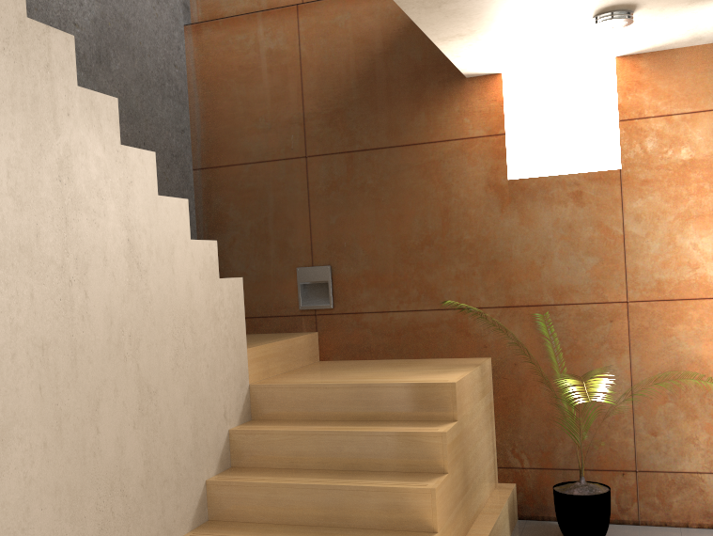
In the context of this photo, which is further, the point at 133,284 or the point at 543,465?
the point at 543,465

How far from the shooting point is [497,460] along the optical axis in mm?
4778

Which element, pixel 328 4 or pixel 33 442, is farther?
pixel 328 4

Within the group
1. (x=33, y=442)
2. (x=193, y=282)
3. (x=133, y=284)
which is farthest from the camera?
(x=193, y=282)

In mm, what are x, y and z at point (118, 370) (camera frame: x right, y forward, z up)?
(-901, 3113, -386)

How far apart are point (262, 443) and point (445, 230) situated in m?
1.72

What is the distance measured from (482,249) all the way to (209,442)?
6.41 feet

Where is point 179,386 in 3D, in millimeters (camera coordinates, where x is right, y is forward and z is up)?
(-757, 3528, -505)

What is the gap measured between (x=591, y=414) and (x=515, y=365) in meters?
0.65

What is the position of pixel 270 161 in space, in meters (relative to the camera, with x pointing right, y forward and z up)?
(-0.54, 5.20, 0.66)

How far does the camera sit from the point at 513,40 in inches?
161

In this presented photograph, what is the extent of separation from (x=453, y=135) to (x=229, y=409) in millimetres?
2050

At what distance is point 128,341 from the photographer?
3183mm

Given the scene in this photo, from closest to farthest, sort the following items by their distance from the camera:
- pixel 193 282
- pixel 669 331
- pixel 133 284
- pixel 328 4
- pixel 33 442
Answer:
pixel 33 442 → pixel 133 284 → pixel 193 282 → pixel 669 331 → pixel 328 4

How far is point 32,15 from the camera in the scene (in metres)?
3.97

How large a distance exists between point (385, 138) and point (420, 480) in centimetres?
221

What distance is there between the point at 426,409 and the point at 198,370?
1.07 metres

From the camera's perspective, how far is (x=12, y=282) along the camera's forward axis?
260 centimetres

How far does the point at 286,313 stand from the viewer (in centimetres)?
518

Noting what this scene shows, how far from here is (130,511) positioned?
312 centimetres

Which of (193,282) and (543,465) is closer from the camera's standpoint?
(193,282)

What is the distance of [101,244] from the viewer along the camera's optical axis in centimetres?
306

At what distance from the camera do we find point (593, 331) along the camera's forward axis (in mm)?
4610
